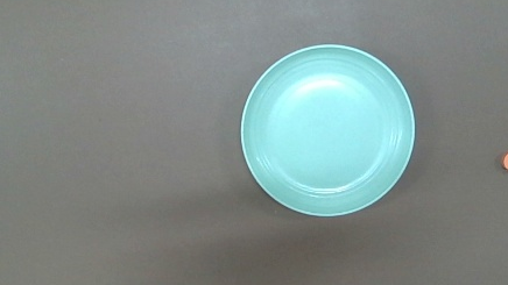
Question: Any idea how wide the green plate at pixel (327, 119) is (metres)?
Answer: Around 0.197 m across.

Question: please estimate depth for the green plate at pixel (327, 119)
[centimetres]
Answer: 53.2 cm or so.

